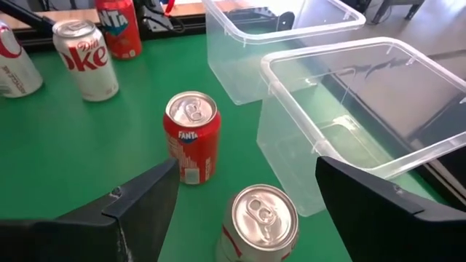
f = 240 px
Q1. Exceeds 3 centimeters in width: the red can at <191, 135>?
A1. Yes

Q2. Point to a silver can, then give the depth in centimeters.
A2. <266, 217>, 19.1 centimeters

